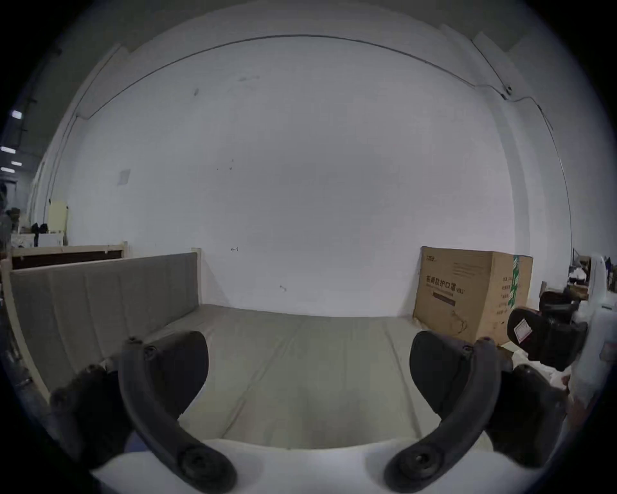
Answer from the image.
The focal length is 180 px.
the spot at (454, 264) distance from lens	776mm.
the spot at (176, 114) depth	1071mm.
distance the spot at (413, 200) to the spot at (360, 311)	844mm.
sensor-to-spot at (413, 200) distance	1105mm.
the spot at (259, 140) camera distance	1092mm.
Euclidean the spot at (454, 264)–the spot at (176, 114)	2393mm.
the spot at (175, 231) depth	1113mm.
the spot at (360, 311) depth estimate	1134mm.
